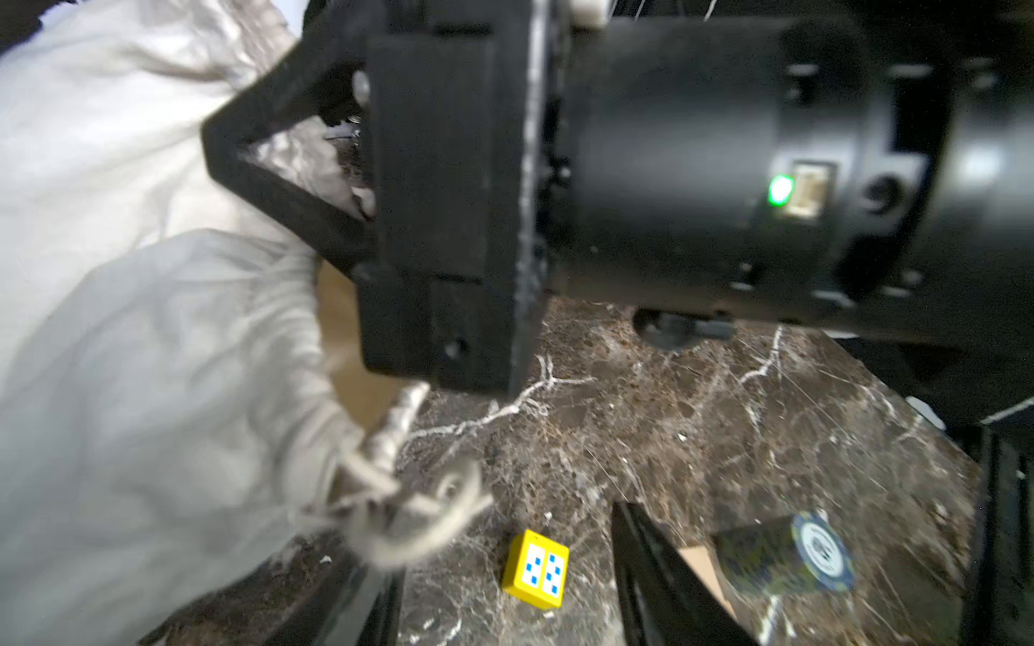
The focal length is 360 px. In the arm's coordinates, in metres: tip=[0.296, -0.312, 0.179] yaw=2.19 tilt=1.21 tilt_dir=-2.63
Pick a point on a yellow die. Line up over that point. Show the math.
Yellow die: pixel (536, 570)
Spot straight below the gripper: (437, 595)
Error right in the image ≈ 0.052 m
Error up in the image ≈ 0.009 m
Image right, in the arm's axes = (cos(yaw), sin(yaw)) = (cos(2.19), sin(2.19)) = (-0.580, 0.814)
Image up, in the arm's axes = (-sin(yaw), cos(yaw)) = (-0.814, -0.580)
Move = error right * image right + error up * image up = 0.052 * (-0.580, 0.814) + 0.009 * (-0.814, -0.580) = (-0.037, 0.037) m
New position = tip + move = (0.296, -0.312) + (-0.037, 0.037) = (0.259, -0.275) m
Length of the move = sqrt((-0.037)^2 + 0.037^2) = 0.052 m
Lined up before moving (within 0.02 m)? 0.052 >= 0.02, so no
